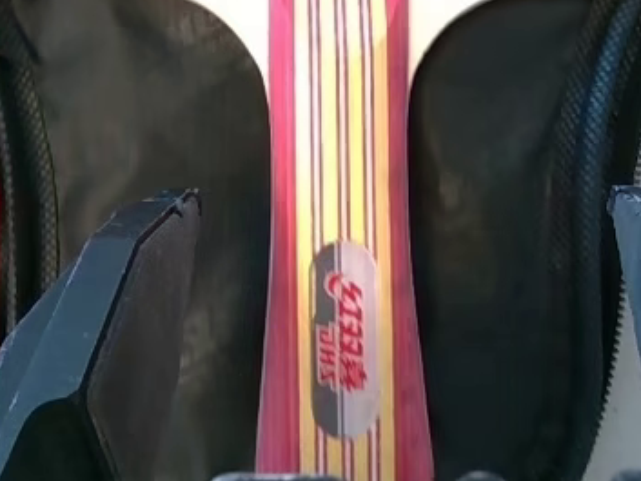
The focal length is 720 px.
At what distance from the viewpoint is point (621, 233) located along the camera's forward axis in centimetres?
11.6

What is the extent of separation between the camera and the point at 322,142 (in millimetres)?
130

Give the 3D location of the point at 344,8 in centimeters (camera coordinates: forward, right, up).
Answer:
(13.0, 0.4, 4.3)

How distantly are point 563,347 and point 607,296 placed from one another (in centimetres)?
1.2

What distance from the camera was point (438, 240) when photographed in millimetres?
135

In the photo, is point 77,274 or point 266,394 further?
point 266,394

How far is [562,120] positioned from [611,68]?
0.043 ft

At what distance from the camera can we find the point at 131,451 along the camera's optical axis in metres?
0.093

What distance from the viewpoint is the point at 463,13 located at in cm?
13.2

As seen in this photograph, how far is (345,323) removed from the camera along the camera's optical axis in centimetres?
12.9

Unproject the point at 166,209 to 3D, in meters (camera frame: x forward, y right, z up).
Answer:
(0.112, -0.024, 0.005)

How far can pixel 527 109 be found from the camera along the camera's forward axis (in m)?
0.133

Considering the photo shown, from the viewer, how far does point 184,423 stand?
0.138 metres

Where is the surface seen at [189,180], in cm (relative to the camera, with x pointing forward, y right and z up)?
(13.9, -2.5, 1.2)

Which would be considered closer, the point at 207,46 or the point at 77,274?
the point at 77,274

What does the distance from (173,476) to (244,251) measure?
0.043 metres

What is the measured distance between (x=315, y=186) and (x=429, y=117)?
2.6 cm

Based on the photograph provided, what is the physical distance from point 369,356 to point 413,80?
51 millimetres

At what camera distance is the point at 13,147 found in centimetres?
14.1

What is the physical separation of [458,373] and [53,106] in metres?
0.094
